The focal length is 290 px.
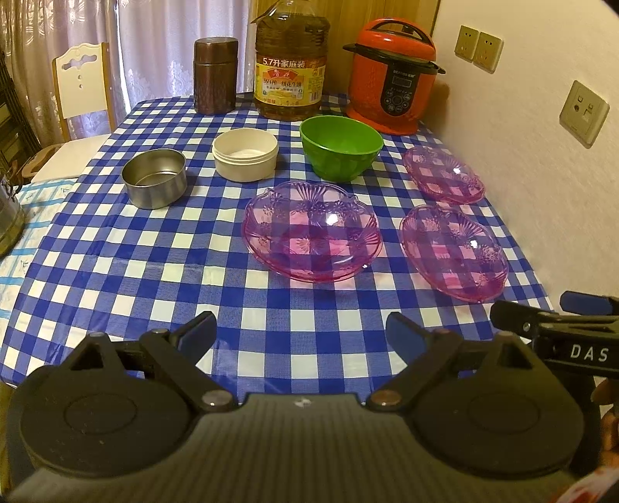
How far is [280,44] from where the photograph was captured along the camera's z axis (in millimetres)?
500

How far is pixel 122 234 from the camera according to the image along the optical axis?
1.207 ft

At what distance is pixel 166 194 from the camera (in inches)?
15.80

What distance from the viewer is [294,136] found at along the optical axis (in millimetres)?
600

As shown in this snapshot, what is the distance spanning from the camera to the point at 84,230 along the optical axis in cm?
36.2

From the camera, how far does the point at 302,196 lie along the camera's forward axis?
0.458m

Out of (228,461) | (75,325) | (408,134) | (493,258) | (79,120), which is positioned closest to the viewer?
(228,461)

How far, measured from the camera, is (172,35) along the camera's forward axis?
115.2cm

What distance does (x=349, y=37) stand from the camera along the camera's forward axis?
64.1cm

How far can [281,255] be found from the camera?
378mm

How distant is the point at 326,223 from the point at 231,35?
4.594ft

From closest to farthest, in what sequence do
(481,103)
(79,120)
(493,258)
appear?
1. (493,258)
2. (481,103)
3. (79,120)

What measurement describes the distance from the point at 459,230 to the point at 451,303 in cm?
14.8

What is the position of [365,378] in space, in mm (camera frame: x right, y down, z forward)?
(67, 141, 275)

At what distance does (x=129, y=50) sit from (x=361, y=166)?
5.270 feet

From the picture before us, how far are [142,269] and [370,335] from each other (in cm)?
29.6

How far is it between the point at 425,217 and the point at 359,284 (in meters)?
0.173

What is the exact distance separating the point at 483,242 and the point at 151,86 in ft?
5.834

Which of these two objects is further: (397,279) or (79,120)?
(79,120)

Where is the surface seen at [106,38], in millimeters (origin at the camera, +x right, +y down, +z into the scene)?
(-1090, -1146, 1009)

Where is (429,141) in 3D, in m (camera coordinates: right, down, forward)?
(0.337, -0.272, 0.672)

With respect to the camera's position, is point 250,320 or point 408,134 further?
point 408,134

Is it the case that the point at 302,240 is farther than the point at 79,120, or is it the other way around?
the point at 79,120
